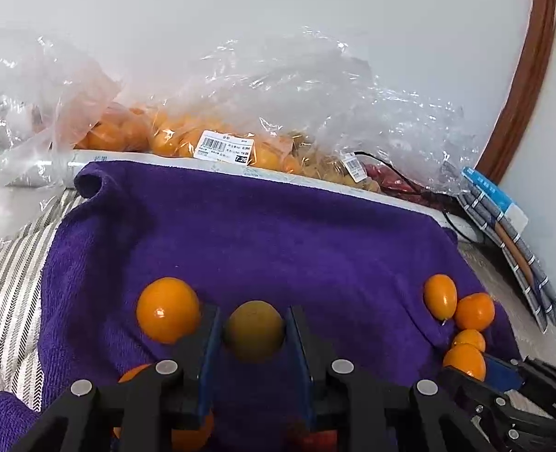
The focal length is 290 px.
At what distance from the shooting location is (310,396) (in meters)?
0.067

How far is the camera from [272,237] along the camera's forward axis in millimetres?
226

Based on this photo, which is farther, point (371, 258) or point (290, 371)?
point (371, 258)

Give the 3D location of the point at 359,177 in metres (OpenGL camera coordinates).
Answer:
(0.097, 0.058, -0.323)

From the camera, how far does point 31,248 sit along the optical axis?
144 mm

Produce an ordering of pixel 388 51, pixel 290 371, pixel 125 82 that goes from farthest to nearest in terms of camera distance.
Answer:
1. pixel 388 51
2. pixel 125 82
3. pixel 290 371

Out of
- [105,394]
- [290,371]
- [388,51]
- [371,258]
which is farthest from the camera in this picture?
[388,51]

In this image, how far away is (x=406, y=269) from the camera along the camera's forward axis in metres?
0.247

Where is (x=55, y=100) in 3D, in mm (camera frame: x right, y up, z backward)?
(-169, 102, -153)

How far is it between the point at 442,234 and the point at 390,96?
21.0cm

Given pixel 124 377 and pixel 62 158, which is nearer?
pixel 124 377

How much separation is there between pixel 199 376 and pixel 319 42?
0.399 meters

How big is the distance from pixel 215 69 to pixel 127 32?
4.86 inches

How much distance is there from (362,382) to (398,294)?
0.173 meters

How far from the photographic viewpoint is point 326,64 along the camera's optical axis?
1.124ft

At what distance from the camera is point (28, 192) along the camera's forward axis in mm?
175

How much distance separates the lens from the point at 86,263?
0.118m

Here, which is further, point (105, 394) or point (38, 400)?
point (38, 400)

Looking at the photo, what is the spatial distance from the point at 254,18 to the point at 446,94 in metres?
0.377

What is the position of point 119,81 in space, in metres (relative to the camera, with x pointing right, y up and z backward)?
(-0.190, 0.184, -0.279)

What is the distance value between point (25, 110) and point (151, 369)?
0.210 metres

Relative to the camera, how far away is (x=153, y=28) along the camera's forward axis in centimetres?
25.5

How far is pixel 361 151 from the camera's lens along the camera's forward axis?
13.68 inches
